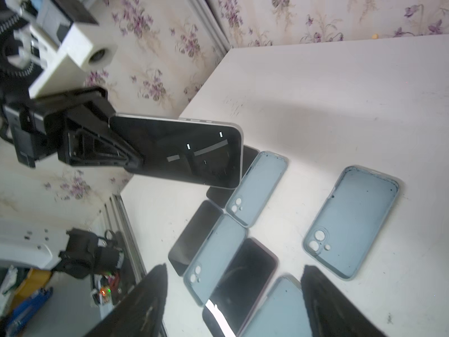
**Question:** If the robot's rightward approach in the camera view was meant to end in line with the dark phone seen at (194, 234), which error did it make, stopped short or overshot? Format: JSON
**Answer:** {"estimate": "overshot"}

**Question:** Rotating the image by a half turn, which half holds the phone case seen at (344, 230), right or left? Format: JSON
**Answer:** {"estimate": "left"}

